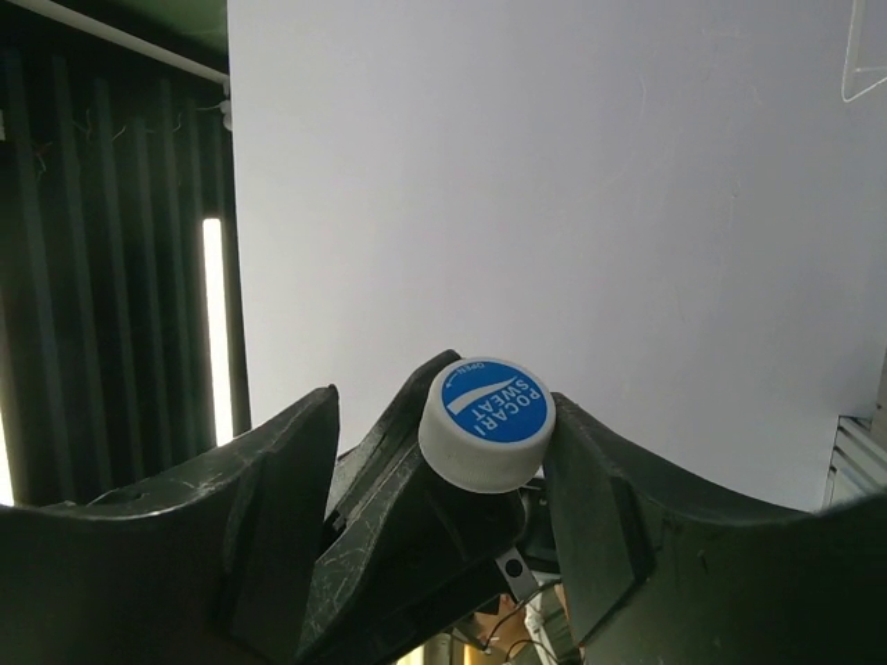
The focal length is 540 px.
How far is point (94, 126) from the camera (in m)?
1.166
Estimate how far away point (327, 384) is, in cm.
93.3
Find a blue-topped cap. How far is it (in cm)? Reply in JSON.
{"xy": [487, 423], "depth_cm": 12.7}
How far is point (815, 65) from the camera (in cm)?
65.7
